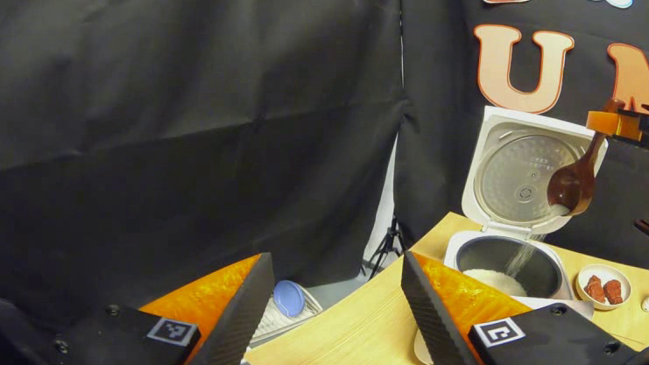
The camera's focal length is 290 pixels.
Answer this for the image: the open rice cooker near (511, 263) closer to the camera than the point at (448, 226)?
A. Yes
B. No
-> A.
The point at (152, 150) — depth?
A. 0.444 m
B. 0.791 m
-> A.
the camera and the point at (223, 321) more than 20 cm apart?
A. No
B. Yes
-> A.
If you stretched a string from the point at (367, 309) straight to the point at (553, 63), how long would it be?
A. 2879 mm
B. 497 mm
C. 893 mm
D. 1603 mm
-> C.
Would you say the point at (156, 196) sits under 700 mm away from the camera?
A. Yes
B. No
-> A.
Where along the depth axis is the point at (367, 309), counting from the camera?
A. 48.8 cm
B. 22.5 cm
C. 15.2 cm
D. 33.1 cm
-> A.
